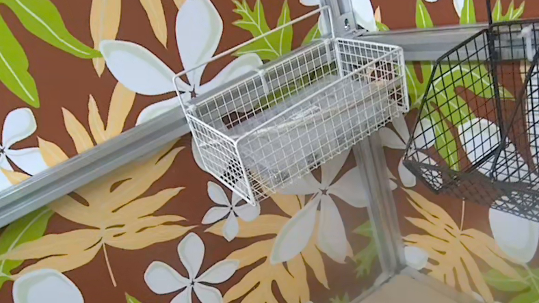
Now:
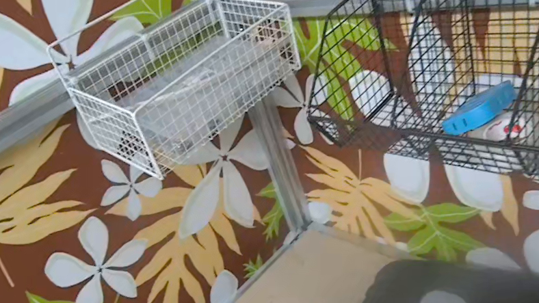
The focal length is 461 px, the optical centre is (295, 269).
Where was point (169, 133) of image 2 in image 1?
[267, 163]
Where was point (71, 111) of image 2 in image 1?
[187, 134]
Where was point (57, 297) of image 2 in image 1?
[151, 302]
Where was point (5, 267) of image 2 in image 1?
[111, 267]
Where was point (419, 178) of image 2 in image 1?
[527, 237]
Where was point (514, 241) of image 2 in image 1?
out of view
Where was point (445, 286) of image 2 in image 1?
out of view
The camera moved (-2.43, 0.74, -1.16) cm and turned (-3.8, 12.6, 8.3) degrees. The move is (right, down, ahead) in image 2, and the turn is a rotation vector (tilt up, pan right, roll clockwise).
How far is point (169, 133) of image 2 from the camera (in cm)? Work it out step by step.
Match in image 1: (267, 163)
Lens distortion: small, but non-square pixels can throw off triangulation
Depth ≈ 52.2 cm
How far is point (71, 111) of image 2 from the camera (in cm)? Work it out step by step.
Match in image 1: (187, 134)
Lens distortion: small, but non-square pixels can throw off triangulation
Depth ≈ 60.6 cm
